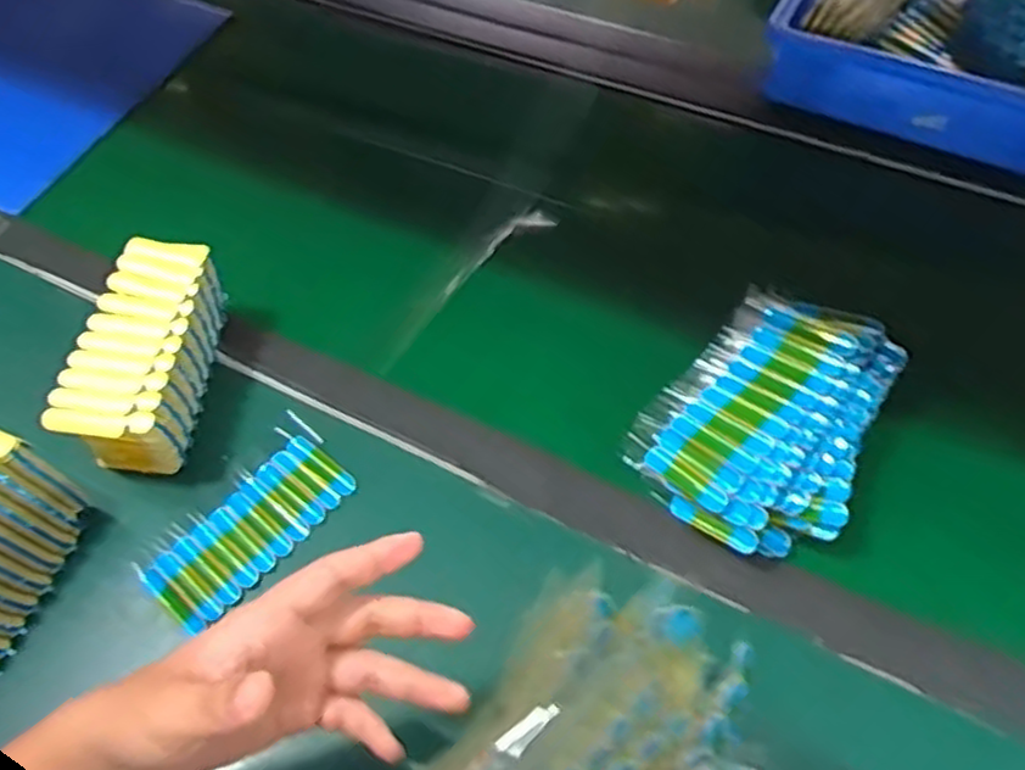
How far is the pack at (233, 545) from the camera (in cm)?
59.5
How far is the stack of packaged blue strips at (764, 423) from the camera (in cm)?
57.7
